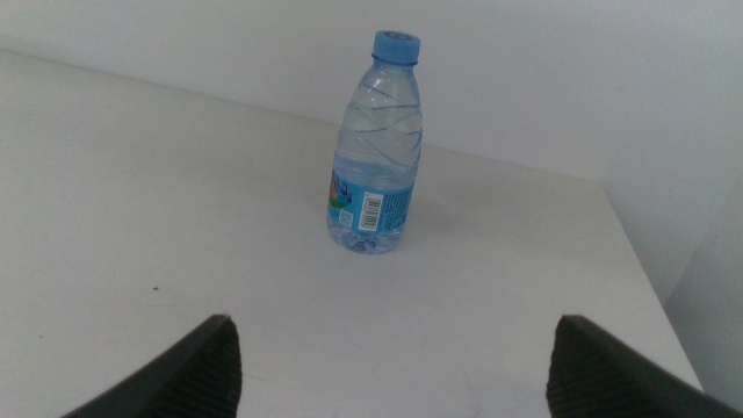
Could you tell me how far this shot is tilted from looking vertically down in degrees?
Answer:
61 degrees
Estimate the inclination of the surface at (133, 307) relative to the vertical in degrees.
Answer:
90 degrees
